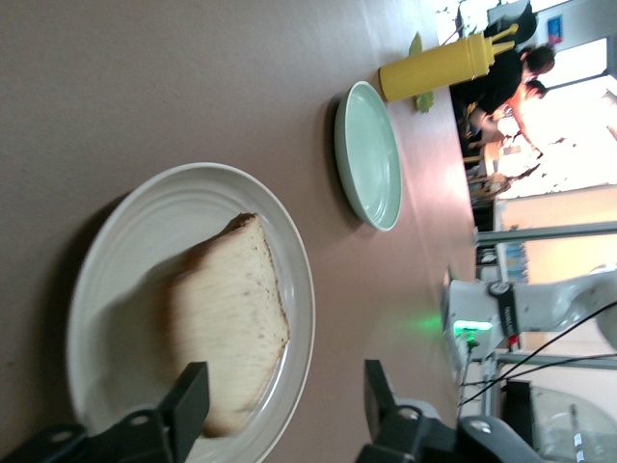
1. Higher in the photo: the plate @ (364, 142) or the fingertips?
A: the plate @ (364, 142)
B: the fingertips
A
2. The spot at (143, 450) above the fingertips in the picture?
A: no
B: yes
A
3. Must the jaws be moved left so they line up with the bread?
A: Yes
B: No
A
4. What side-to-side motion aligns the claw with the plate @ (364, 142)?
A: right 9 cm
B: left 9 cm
A
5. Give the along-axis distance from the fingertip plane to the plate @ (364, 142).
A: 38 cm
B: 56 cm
A
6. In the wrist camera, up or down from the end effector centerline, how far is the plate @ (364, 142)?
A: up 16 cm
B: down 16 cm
A
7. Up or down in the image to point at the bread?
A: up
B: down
A
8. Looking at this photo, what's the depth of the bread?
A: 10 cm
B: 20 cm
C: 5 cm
B
